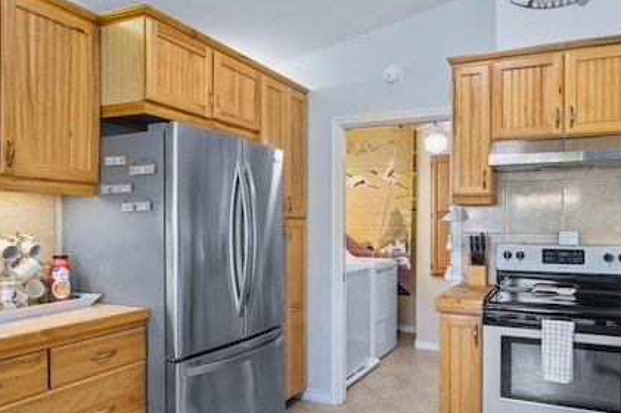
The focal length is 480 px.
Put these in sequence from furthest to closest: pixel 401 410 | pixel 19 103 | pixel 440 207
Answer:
pixel 440 207, pixel 401 410, pixel 19 103

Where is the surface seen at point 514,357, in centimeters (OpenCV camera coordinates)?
(101, 75, 228)

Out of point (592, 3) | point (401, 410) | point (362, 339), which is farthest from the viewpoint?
point (362, 339)

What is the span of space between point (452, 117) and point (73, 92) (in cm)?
197

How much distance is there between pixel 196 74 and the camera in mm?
2574

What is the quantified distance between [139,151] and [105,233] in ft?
1.42

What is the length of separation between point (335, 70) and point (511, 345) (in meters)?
2.27

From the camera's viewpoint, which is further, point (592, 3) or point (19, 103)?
point (592, 3)

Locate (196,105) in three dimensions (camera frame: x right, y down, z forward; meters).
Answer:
(-0.58, -0.52, 2.57)

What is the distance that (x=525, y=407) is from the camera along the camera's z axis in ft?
7.32

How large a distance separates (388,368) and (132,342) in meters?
2.78

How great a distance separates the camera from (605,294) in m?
2.39

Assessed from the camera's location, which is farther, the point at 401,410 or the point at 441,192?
the point at 441,192

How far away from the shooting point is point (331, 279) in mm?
3478

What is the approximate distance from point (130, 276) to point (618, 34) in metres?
2.76

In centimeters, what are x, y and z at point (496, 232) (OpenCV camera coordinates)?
(117, 16, 292)

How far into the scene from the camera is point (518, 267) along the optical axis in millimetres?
2751

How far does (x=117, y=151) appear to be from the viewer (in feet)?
7.69

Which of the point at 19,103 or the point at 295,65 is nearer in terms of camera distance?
the point at 19,103

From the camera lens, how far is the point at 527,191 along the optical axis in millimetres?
2859

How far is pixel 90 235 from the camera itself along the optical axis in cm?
240

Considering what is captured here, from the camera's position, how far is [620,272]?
252cm

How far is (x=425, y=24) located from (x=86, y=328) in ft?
8.96
